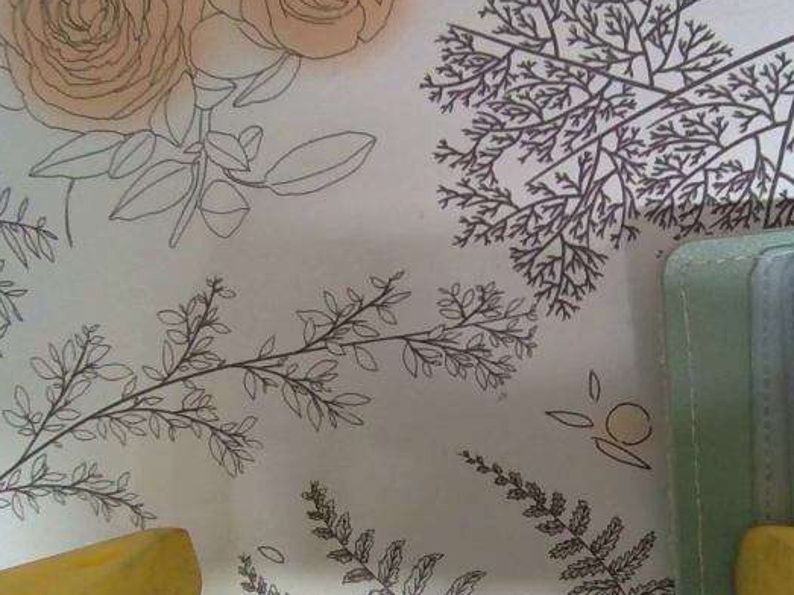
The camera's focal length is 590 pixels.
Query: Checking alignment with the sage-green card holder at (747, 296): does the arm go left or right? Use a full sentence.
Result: The sage-green card holder at (747, 296) is positioned to the gripper's right.
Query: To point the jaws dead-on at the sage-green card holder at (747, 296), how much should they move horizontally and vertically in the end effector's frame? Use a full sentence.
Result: The sideways and vertical offset from the gripper's axis to the sage-green card holder at (747, 296) is 3.8 cm to the right and 3.9 cm up.
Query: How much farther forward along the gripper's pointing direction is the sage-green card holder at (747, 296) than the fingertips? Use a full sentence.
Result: Along the gripper's pointing direction, the sage-green card holder at (747, 296) lies ahead of the fingertips by 1.2 cm.
